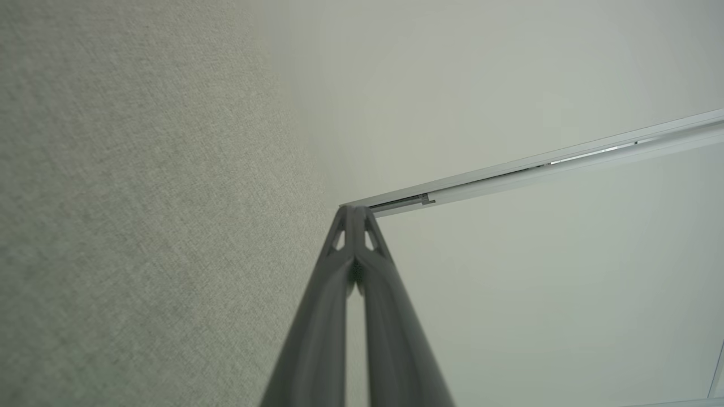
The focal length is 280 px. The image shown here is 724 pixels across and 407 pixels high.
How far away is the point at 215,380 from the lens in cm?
15.9

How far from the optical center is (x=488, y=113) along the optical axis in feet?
2.044

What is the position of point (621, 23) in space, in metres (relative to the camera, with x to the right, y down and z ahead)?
(0.488, -0.319, 0.503)

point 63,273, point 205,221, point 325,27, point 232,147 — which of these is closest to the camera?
point 63,273

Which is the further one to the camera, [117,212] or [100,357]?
[117,212]

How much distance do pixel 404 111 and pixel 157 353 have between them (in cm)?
61.2

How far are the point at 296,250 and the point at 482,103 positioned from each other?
1.760 feet

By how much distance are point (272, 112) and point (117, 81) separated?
0.172 meters

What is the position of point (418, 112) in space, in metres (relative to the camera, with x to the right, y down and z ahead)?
(0.127, -0.183, 0.643)

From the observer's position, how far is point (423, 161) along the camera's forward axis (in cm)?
70.1

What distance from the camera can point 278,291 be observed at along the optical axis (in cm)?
23.2

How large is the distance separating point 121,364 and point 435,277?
0.741 meters

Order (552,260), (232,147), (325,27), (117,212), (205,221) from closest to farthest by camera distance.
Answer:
(117,212), (205,221), (232,147), (325,27), (552,260)

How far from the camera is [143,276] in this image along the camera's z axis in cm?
13.8

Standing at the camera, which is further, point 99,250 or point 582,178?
point 582,178

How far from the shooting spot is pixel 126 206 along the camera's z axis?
139 mm

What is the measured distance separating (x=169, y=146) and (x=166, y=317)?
10.1cm

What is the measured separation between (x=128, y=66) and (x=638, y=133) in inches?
33.95

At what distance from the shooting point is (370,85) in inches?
24.81

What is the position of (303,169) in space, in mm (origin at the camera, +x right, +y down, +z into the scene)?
(-76, -29, 354)

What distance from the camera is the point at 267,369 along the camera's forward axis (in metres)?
0.199

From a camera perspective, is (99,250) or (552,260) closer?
(99,250)

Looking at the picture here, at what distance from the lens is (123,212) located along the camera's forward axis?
0.449 ft
